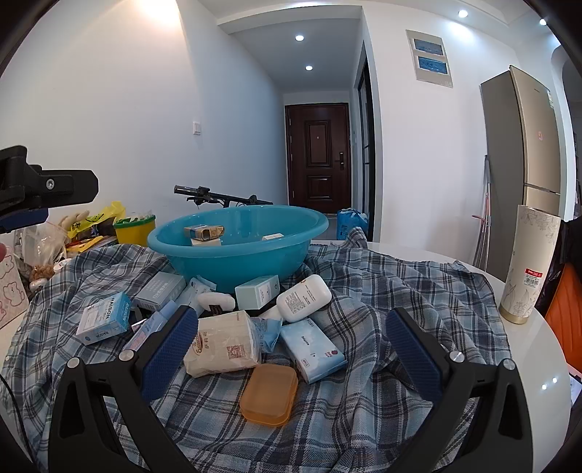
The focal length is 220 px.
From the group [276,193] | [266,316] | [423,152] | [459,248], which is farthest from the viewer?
[276,193]

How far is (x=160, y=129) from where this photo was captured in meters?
0.984

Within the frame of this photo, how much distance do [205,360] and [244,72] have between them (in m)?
2.685

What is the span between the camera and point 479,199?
1277 mm

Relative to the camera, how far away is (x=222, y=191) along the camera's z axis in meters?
1.787

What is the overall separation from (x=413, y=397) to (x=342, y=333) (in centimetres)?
10.7

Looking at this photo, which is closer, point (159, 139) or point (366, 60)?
point (159, 139)

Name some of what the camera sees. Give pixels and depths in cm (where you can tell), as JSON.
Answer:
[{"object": "white pouch", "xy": [222, 345], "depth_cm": 18.5}, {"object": "blue basin", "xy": [235, 239]}]

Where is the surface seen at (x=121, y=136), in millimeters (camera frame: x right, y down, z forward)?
(-779, -495, 730)

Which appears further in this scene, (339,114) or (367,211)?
(339,114)

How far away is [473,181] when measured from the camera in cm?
124.8

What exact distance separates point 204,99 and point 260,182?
1448 millimetres

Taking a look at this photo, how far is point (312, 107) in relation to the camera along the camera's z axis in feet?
12.007

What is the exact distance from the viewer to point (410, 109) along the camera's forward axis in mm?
1209

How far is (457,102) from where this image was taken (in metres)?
1.073

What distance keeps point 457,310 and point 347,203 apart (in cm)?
409.3

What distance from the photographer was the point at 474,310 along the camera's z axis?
24.2 centimetres

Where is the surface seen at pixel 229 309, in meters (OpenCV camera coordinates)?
(-0.068, 0.075, 0.239)
